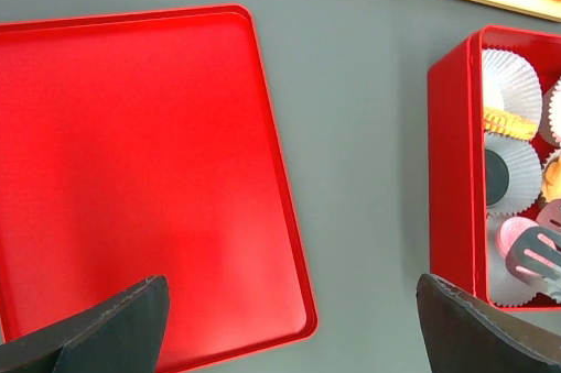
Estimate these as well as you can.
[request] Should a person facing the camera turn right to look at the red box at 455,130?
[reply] no
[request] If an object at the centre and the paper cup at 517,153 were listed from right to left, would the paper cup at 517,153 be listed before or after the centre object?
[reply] before
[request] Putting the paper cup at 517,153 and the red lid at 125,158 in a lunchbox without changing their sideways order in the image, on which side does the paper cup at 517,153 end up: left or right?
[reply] right
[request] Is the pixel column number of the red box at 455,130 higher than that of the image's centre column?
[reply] yes
